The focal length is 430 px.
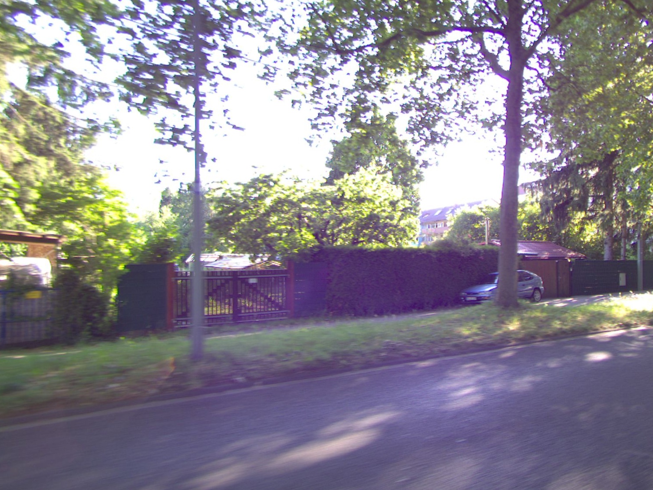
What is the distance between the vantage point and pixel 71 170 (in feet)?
45.7

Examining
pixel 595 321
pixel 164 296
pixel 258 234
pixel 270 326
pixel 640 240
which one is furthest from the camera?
pixel 640 240

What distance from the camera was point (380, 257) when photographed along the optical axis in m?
16.1

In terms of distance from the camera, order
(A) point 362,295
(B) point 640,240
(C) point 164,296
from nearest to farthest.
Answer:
(C) point 164,296 < (A) point 362,295 < (B) point 640,240

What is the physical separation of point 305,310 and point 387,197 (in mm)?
6060

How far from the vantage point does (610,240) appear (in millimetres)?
28911

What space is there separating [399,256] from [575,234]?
62.7 ft

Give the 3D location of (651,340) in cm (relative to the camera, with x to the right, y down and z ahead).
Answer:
(542, 153, 678)

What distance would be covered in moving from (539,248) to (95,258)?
23.0 meters

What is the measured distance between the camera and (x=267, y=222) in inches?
690

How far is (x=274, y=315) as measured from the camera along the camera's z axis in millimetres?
13848

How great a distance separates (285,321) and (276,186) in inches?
238

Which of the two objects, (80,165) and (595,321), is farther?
(80,165)

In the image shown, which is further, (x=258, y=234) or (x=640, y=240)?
(x=640, y=240)

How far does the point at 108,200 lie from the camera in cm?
1409

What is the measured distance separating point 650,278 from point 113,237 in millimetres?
28713

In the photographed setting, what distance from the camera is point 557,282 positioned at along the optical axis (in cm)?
2124

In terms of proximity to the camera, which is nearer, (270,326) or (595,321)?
(595,321)

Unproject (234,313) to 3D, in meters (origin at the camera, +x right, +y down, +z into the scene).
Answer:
(-2.93, 2.13, 13.94)

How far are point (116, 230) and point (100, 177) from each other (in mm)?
2278

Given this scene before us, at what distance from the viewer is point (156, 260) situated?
12895 mm

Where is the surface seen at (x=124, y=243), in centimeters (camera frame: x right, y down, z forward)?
(-657, -3, 1446)

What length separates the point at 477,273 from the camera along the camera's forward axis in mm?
18608
